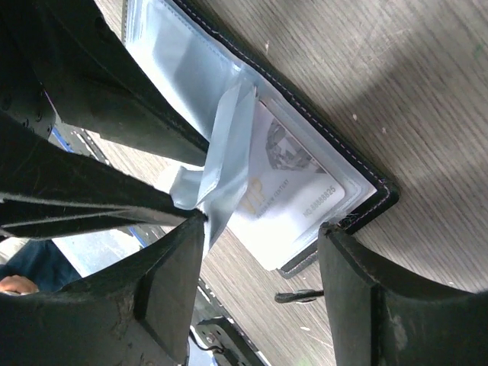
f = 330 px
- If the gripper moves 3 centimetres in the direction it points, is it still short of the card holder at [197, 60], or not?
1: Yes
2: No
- 1
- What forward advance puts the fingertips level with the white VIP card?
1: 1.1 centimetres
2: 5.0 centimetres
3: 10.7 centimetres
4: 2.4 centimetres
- 1
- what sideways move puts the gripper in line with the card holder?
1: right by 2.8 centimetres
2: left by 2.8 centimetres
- 2
